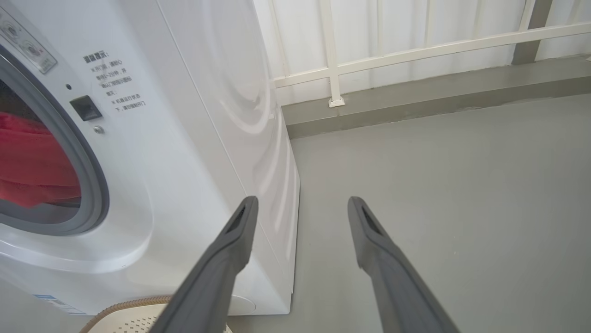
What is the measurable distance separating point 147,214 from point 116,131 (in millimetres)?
120

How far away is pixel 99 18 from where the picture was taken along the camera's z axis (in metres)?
0.148

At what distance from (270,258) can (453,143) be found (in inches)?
27.68

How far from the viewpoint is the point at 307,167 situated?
81.3 cm

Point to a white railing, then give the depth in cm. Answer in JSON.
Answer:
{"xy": [418, 54], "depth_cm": 89.2}

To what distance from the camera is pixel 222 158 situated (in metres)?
0.256

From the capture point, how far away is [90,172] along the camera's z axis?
0.849 feet

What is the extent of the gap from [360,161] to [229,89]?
22.66 inches

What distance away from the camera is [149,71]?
17.0 cm

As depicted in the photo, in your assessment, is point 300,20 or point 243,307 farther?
point 300,20

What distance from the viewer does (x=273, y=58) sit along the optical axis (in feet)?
3.127

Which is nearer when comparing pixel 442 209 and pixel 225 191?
pixel 225 191

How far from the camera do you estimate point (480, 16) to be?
820 millimetres

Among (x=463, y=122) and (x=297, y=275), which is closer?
(x=297, y=275)

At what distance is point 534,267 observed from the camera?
40.3 cm

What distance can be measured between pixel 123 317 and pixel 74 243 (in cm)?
17.0

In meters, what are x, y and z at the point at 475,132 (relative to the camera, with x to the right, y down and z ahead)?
(0.609, -0.113, 0.745)

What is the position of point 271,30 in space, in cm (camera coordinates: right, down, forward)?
(-9.3, -54.1, 89.6)
